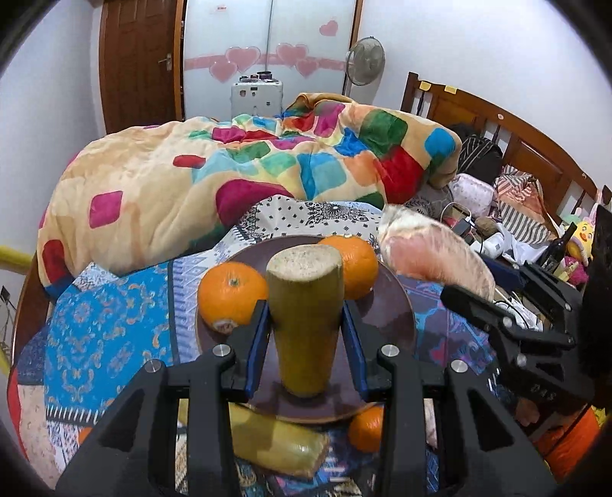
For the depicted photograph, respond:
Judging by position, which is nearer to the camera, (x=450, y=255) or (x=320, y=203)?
(x=450, y=255)

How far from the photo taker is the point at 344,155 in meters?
0.60

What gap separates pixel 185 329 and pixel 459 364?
0.22m

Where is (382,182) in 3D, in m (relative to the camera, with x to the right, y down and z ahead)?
(0.191, -0.162, 0.559)

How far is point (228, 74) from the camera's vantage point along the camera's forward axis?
1.43 meters

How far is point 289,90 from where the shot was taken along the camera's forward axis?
1.70 m

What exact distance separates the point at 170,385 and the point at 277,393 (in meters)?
0.11

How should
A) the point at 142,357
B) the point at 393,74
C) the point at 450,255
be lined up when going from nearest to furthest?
the point at 450,255
the point at 142,357
the point at 393,74

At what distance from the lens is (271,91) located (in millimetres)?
1361

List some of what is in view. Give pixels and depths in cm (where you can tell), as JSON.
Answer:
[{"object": "patterned bedspread", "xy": [110, 325]}, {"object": "brown plate", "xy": [397, 305], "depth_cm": 21.1}, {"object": "small orange", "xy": [367, 428], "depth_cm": 11.6}, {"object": "rumpled patchwork quilt", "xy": [237, 168]}]

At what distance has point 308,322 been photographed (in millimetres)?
100

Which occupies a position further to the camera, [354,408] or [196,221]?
[196,221]

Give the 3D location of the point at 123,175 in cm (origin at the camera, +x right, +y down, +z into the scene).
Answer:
(-44.1, -17.1, 41.8)

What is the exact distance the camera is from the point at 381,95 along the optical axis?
156.5 cm

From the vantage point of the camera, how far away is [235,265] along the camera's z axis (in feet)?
0.61

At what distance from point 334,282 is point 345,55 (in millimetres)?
2355

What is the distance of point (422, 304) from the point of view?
0.23 metres

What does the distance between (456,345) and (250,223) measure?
36.0cm
